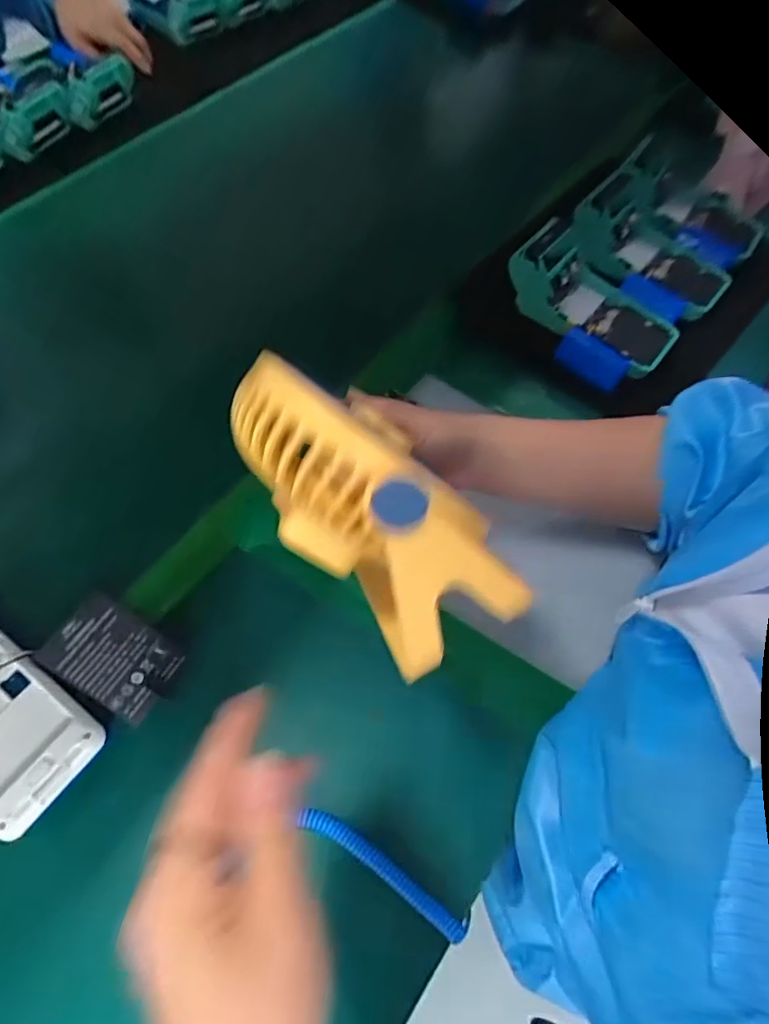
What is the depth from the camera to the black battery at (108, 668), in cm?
39.6
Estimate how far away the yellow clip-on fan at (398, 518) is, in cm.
26.2
